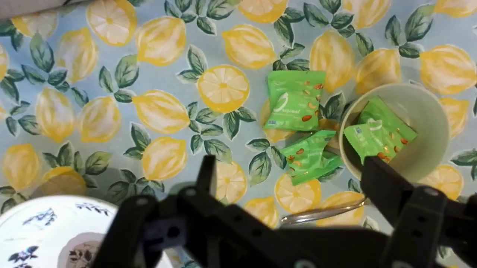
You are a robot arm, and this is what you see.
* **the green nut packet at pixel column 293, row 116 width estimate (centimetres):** 6.9
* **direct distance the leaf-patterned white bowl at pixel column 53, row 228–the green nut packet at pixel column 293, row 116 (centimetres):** 44.6
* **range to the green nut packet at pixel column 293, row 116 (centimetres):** 41.6
